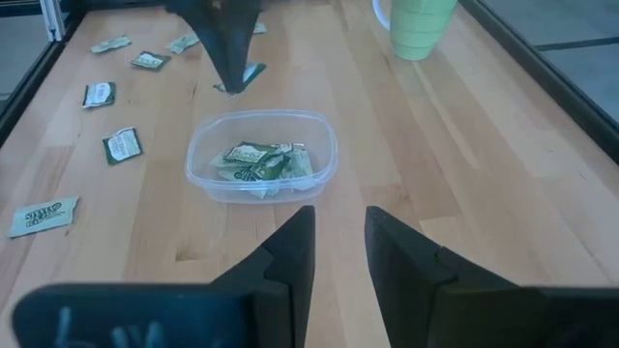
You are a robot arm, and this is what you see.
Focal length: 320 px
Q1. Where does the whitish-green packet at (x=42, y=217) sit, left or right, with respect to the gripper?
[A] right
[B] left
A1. [B] left

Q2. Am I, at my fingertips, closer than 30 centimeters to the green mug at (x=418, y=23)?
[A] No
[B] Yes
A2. [A] No

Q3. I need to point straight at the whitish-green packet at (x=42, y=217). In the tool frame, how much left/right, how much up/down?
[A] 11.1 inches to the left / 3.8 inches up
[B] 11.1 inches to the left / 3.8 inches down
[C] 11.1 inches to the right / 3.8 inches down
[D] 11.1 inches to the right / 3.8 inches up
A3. [B] 11.1 inches to the left / 3.8 inches down

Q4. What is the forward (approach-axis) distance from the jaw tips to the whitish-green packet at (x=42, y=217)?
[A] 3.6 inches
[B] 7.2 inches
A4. [B] 7.2 inches

